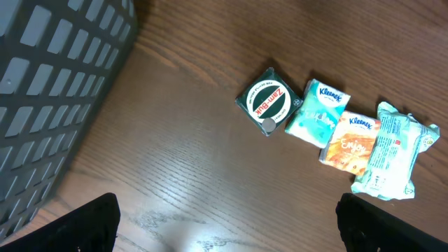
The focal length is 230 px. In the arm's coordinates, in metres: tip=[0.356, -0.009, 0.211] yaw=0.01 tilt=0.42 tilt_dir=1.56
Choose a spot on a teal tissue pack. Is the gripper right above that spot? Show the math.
Teal tissue pack: pixel (313, 123)
Spot straight below the gripper: (223, 145)
Error right in the picture ≈ 0.110 m
Error up in the picture ≈ 0.033 m
Picture right, in the arm's axes = (cos(yaw), sin(yaw)) = (cos(0.01), sin(0.01)) = (1.000, 0.010)
Picture up, in the arm's axes = (-sin(yaw), cos(yaw)) = (-0.010, 1.000)
Move = error right × picture right + error up × picture up = 0.110 × (1.000, 0.010) + 0.033 × (-0.010, 1.000) = (0.110, 0.034) m
Target = tip + move = (0.356, -0.009) + (0.110, 0.034) = (0.466, 0.025) m
Distance to move = √(0.110² + 0.034²) = 0.115 m
Lined up (within 0.02 m)? 0.115 ≥ 0.02, so no
